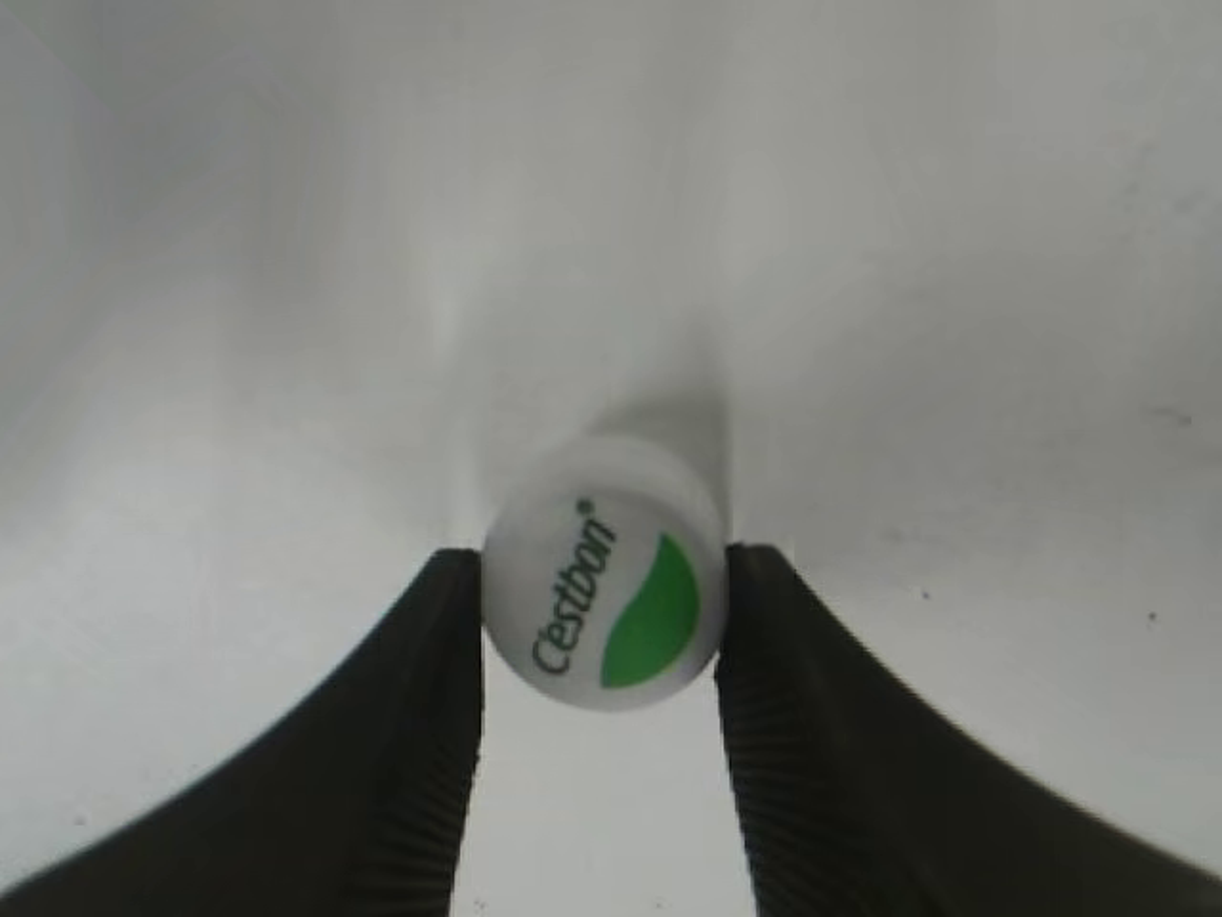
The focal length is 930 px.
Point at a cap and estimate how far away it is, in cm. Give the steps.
Position in the image: (604, 595)
Endpoints: (604, 436), (604, 711)
Apparent size = 711 - 436 = 275 px
Real size: about 3.4 cm
Depth = focal length * real size / apparent size = 930 * 3.4 / 275 = 11.5 cm
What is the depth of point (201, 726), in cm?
13.7
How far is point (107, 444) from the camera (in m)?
0.124
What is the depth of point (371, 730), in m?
0.079
